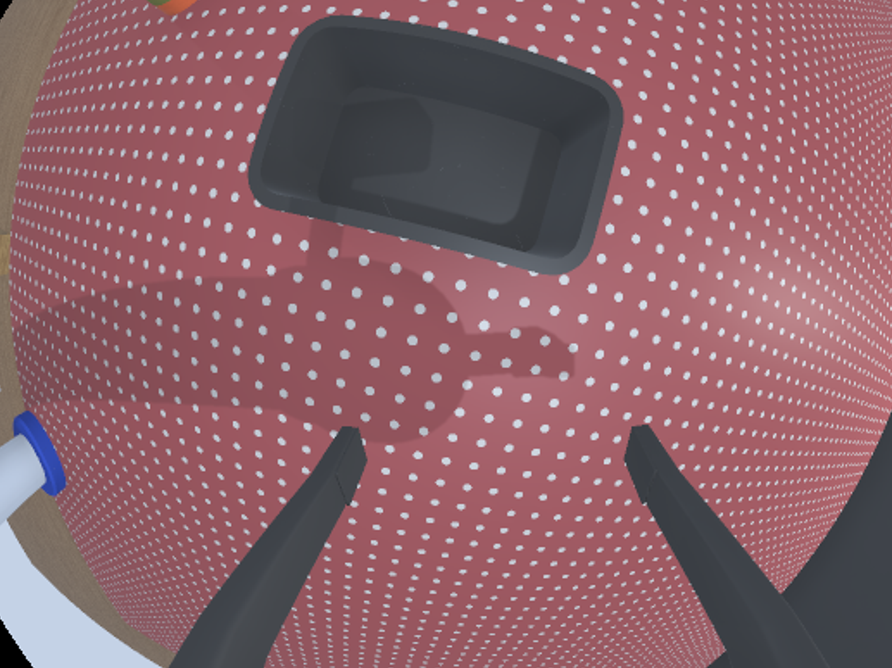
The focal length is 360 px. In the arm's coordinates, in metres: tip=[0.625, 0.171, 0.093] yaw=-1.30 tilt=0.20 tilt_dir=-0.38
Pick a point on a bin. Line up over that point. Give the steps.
Bin: pixel (439, 142)
Going straight down, the gripper lands at: (481, 389)
Error right in the image ≈ -0.018 m
Error up in the image ≈ 0.112 m
Image right, in the arm's axes = (cos(yaw), sin(yaw)) = (cos(-1.30), sin(-1.30)) = (0.267, -0.964)
Image up, in the arm's axes = (-sin(yaw), cos(yaw)) = (0.964, 0.267)
Move = error right * image right + error up * image up = -0.018 * (0.267, -0.964) + 0.112 * (0.964, 0.267) = (0.103, 0.047) m
New position = tip + move = (0.625, 0.171) + (0.103, 0.047) = (0.728, 0.218) m
Distance to move = sqrt(0.103^2 + 0.047^2) = 0.113 m
Lined up already (within 0.02 m)? 0.113 >= 0.02, so no
